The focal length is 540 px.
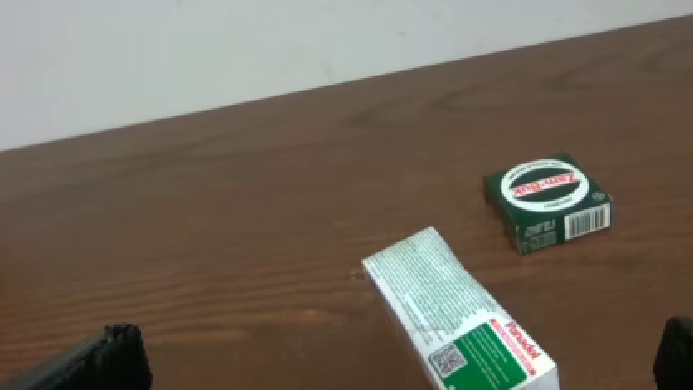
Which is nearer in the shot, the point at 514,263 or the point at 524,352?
the point at 524,352

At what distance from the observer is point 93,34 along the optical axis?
23.22 inches

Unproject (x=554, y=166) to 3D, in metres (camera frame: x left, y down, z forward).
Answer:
(-0.140, -0.019, 0.353)

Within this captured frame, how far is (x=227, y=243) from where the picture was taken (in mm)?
420

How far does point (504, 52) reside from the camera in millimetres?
581

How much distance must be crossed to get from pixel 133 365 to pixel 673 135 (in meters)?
0.418

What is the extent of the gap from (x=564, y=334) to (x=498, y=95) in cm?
28.5

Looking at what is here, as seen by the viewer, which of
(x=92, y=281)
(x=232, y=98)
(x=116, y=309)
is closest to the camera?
(x=116, y=309)

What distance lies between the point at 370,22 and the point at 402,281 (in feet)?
1.176

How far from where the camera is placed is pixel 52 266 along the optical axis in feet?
1.479

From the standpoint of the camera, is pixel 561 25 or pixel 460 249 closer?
pixel 460 249

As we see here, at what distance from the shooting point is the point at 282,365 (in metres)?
0.313

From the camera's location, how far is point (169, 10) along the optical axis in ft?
1.877

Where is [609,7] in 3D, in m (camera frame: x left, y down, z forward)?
(-0.285, -0.203, 0.549)

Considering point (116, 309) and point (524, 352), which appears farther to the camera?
point (116, 309)

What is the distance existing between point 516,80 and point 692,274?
282 millimetres

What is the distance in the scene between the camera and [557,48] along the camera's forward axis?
55.7 cm

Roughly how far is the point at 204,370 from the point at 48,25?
0.452 metres

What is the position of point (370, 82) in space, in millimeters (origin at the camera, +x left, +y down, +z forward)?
(-28, -127, 597)

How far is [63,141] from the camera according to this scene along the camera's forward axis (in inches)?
25.92

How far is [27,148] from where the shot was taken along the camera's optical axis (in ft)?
2.194

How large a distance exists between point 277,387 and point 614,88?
38.0 centimetres

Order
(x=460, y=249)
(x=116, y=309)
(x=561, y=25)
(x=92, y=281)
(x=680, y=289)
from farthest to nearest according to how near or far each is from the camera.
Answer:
(x=561, y=25)
(x=92, y=281)
(x=116, y=309)
(x=460, y=249)
(x=680, y=289)
